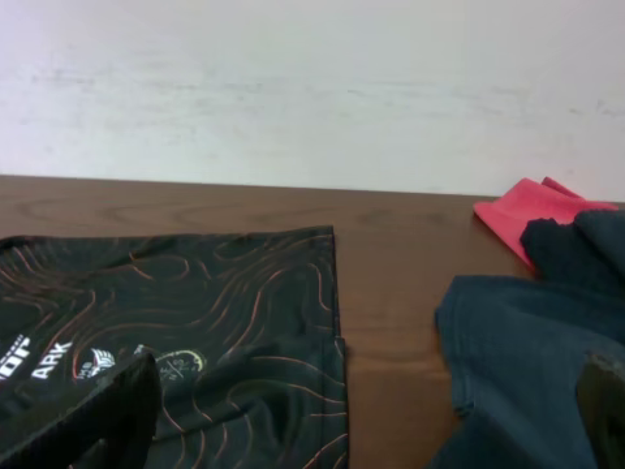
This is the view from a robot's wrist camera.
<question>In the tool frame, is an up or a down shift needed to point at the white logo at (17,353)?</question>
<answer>down</answer>
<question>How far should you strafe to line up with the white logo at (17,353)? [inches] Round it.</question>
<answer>11 to the left</answer>
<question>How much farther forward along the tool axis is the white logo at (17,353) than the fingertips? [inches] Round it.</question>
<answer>7</answer>
